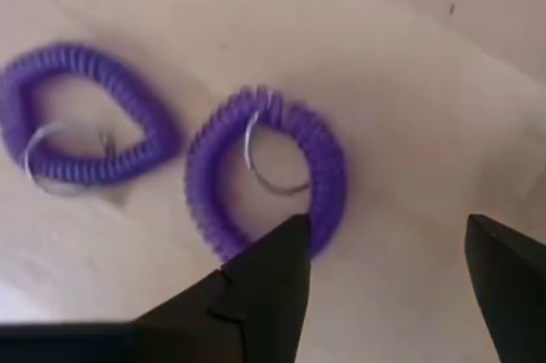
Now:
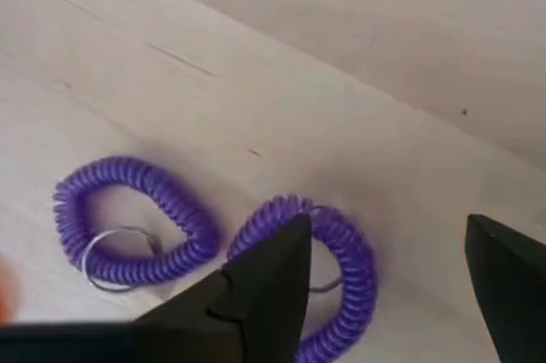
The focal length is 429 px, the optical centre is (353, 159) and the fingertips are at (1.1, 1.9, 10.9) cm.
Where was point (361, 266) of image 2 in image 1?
[330, 167]
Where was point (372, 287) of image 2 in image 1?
[341, 194]
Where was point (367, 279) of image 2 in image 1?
[336, 182]
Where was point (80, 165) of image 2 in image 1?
[25, 49]
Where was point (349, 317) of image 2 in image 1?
[315, 223]
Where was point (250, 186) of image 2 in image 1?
[214, 80]
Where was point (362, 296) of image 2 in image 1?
[330, 202]
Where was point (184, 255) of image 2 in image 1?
[141, 156]
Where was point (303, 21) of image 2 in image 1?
out of view
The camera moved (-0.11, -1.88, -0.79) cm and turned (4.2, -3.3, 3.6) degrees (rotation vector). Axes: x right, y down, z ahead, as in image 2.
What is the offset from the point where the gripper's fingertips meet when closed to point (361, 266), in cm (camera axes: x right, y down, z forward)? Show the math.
In image 1: (330, 167)
Lens distortion: small
Corrected for the turn = (330, 167) rotated by (-4.2, 3.3, -3.6) degrees = (356, 199)
Parallax in y = 199 − 266 = -67 px
Pixels from centre = 199 − 159 = 40 px
Depth = (focal length × move down − pixels from centre × move ahead) ÷ parallax = (429 × (-1.88) − 40 × (-0.79)) ÷ (-67) = (-806.52 − (-31.6)) ÷ (-67) = -774.92 ÷ (-67) = 11.6 cm
Right of the camera = (x − centre x) × depth ÷ focal length = (361 − 353) × 11.6 ÷ 429 = 0.2 cm
Down from the camera = (y − centre y) × depth ÷ focal length = (266 − 159) × 11.6 ÷ 429 = 2.9 cm
Offset = (right, down, depth) − fingertips = (0.2, 2.9, 11.6) − (1.1, 1.9, 10.9) = (-0.9, 1.0, 0.7) cm
Between the fingers? maybe
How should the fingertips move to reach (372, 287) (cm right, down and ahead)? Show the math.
In image 1: (341, 194)
Lens distortion: small
Corrected for the turn = (341, 194) rotated by (-4.2, 3.3, -3.6) degrees = (369, 226)
Parallax in y = 226 − 287 = -61 px
Pixels from centre = 226 − 159 = 67 px
Depth = (focal length × move down − pixels from centre × move ahead) ÷ parallax = (429 × (-1.88) − 67 × (-0.79)) ÷ (-61) = (-806.52 − (-52.93)) ÷ (-61) = -753.59 ÷ (-61) = 12.4 cm
Right of the camera = (x − centre x) × depth ÷ focal length = (372 − 353) × 12.4 ÷ 429 = 0.5 cm
Down from the camera = (y − centre y) × depth ÷ focal length = (287 − 159) × 12.4 ÷ 429 = 3.7 cm
Offset = (right, down, depth) − fingertips = (0.5, 3.7, 12.4) − (1.1, 1.9, 10.9) = (-0.6, 1.8, 1.5) cm
Between the fingers? no
